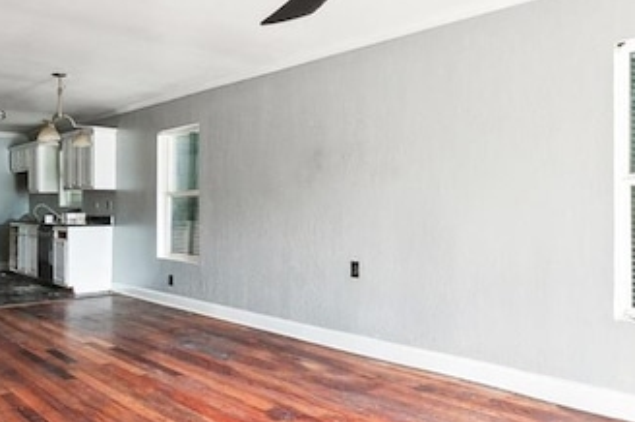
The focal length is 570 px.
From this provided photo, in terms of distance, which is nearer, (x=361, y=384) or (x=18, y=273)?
(x=361, y=384)

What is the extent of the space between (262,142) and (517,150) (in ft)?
7.83

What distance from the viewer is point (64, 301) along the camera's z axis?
21.0 feet

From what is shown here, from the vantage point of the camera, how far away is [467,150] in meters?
3.71

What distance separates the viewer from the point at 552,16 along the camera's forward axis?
3338mm

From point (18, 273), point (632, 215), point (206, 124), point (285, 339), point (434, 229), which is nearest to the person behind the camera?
point (632, 215)

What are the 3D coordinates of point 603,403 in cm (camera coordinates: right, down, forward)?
(151, 103, 314)

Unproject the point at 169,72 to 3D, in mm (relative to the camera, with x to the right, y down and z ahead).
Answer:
(-1402, -1296, 5270)

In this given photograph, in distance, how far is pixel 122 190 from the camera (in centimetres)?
714

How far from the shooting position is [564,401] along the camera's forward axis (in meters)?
3.26

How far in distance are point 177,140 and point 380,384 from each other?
3991mm

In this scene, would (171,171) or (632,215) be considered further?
(171,171)

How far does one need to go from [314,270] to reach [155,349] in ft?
4.60

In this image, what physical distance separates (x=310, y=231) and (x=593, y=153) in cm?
222

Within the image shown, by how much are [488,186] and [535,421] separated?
53.9 inches

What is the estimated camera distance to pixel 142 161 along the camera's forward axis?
677cm

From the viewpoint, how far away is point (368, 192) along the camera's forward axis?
428 cm

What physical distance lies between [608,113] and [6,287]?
705 cm

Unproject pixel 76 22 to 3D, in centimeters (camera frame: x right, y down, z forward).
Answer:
(-164, -128, 377)

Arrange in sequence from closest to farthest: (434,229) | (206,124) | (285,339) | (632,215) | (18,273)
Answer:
(632,215), (434,229), (285,339), (206,124), (18,273)

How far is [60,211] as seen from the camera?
851cm

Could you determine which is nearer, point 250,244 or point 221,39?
point 221,39

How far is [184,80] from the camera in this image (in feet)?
18.4
